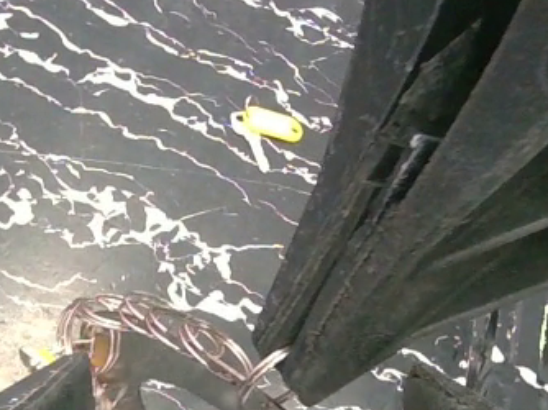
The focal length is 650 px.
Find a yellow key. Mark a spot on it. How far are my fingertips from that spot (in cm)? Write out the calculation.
Where the fingertips would meet: at (239, 373), depth: about 14.9 cm
Yellow key: at (271, 123), depth: about 48.6 cm
Ahead = object depth - fingertip depth = 48.6 - 14.9 = 33.7 cm
Right of the fingertips: about 2.0 cm
Down from the fingertips: about -14.6 cm
Straight-line distance = sqrt(ahead^2 + right^2 + down^2) = sqrt(33.7^2 + 2.0^2 + (-14.6)^2) = 36.8 cm
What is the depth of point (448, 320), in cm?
13.7
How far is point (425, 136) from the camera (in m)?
0.113
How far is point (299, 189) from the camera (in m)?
0.469
